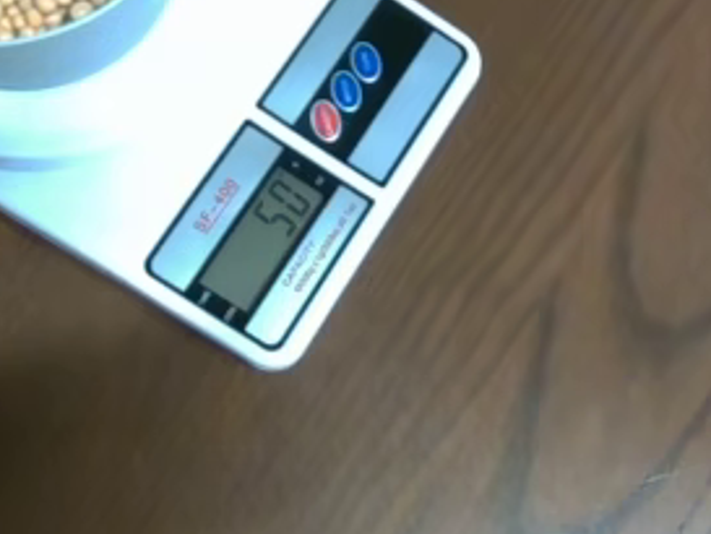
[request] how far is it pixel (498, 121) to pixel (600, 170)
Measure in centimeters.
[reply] 4.5cm.
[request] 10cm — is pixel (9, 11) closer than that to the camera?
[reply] Nope.
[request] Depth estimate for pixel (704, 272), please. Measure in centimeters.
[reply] 32.8cm.
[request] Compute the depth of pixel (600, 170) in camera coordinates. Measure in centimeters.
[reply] 34.0cm.
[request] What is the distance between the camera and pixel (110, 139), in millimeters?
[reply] 299mm.
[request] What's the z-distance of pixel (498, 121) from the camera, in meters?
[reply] 0.345m.
